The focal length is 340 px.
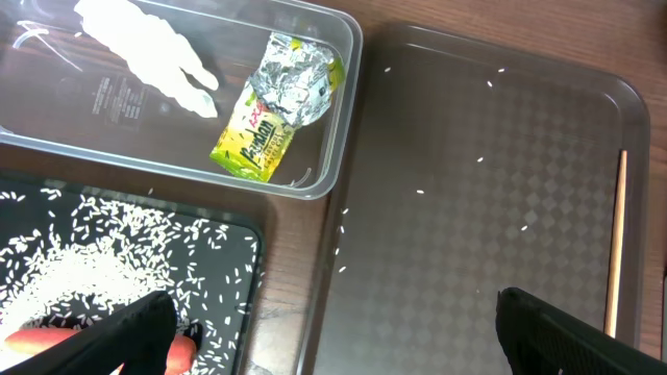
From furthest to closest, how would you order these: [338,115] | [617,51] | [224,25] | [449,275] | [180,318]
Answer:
[617,51] > [449,275] > [180,318] > [224,25] > [338,115]

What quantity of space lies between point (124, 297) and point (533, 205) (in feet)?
1.231

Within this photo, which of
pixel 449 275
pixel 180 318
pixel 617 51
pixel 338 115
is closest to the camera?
pixel 338 115

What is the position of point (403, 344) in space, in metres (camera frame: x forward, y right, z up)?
(0.295, 0.059, -0.137)

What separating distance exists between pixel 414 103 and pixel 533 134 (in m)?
0.124

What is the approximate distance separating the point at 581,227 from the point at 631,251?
5.4cm

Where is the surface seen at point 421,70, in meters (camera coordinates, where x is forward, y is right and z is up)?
(0.330, 0.083, 0.115)

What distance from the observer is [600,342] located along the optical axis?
0.065 meters

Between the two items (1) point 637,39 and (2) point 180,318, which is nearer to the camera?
(2) point 180,318

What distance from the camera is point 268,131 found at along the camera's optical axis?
0.290 m

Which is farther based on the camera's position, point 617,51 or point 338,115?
point 617,51

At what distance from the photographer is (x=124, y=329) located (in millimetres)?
73

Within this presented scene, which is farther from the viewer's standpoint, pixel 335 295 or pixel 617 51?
pixel 617 51

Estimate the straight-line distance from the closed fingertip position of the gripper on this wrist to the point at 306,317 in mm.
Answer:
213

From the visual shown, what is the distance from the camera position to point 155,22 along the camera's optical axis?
254 millimetres

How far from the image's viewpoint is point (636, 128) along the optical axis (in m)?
0.340

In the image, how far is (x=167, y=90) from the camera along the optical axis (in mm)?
284

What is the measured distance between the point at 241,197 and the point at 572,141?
0.328m

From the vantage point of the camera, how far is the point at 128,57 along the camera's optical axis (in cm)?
26.7

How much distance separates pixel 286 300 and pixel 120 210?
0.161 metres

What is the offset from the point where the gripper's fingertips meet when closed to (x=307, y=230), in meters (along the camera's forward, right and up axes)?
(0.207, -0.024, -0.004)

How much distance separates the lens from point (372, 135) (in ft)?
1.039

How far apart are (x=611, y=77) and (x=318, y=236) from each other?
1.115 feet

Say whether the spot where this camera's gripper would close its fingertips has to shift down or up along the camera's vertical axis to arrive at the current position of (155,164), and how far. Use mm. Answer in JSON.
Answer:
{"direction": "up", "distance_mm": 49}

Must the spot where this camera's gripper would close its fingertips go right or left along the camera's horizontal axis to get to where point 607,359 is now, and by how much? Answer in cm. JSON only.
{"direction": "right", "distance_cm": 4.9}

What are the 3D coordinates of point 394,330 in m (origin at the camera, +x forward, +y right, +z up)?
(0.296, 0.051, -0.125)

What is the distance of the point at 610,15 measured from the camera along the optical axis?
365 millimetres
